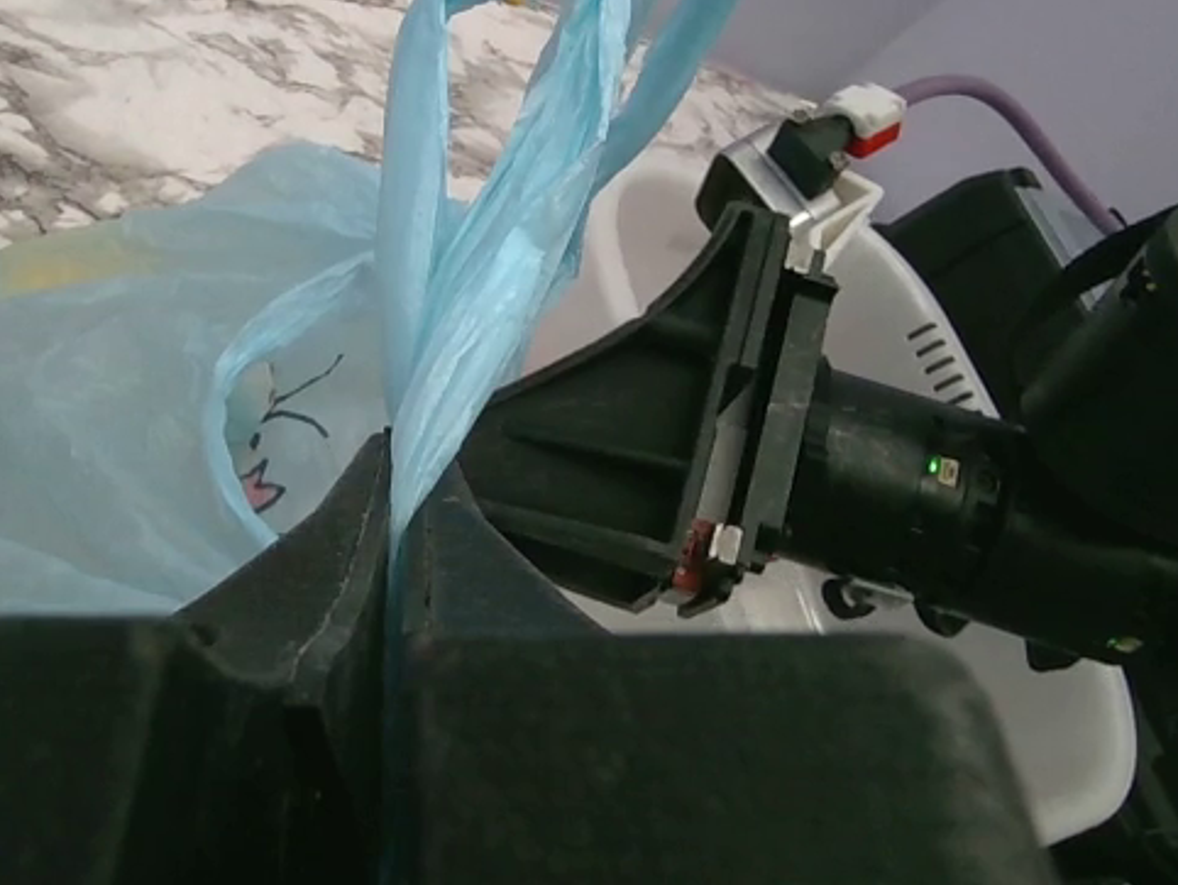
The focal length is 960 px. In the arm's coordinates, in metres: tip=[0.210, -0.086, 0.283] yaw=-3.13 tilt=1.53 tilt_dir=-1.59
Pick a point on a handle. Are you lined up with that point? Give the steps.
Handle: at (438, 365)
Where the gripper would land if lowered straight down: (407, 459)
Gap right in the picture ~ -0.010 m (as if seen from straight overhead; perspective puts the point's pixel right of the landing spot)
Gap up in the picture ~ -0.001 m
Picture right, in the arm's axes = (cos(yaw), sin(yaw)) = (cos(-3.13), sin(-3.13)) = (-1.000, -0.012)
Picture up, in the arm's axes = (-sin(yaw), cos(yaw)) = (0.012, -1.000)
Move = gap right * picture right + gap up * picture up = -0.010 * (-1.000, -0.012) + (-0.001) * (0.012, -1.000) = (0.010, 0.001) m
Goal = tip + move = (0.210, -0.086) + (0.010, 0.001) = (0.220, -0.085) m
Distance to move = sqrt(0.010**2 + 0.001**2) = 0.010 m
Lined up (within 0.02 m)? 0.010 < 0.02, so yes
